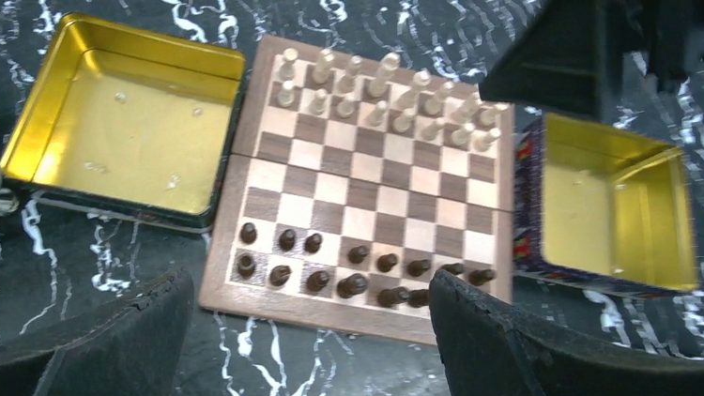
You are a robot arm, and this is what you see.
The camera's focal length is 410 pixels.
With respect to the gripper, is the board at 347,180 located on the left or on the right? Right.
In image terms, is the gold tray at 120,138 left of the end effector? Yep.
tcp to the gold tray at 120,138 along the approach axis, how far 23.6 cm.
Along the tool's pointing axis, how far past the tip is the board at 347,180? 20.6 cm.
